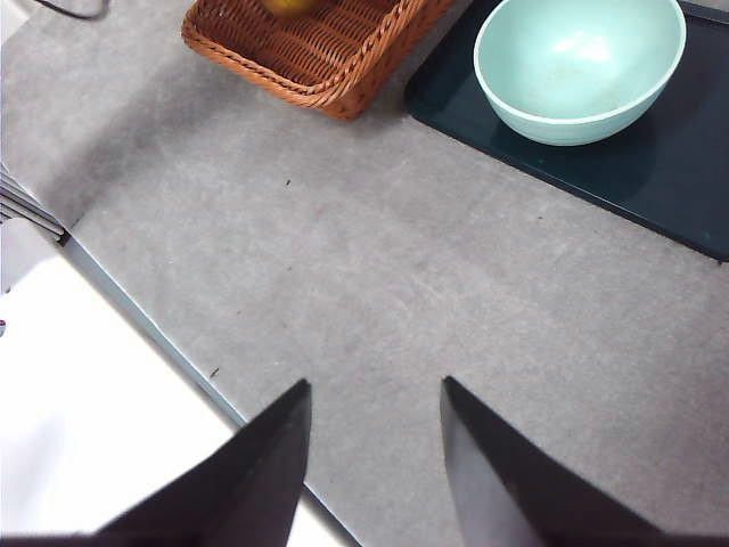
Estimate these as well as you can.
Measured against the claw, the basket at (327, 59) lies left.
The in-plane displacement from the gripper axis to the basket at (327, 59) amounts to 3.9 cm to the left and 8.2 cm up.
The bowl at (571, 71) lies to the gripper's right.
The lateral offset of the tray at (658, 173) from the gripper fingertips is 17.7 cm to the right.
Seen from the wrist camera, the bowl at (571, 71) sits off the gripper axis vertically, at 7.2 cm up.
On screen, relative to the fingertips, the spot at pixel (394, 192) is higher.
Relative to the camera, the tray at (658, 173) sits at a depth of 32.2 cm.
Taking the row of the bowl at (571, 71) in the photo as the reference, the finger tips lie below it.
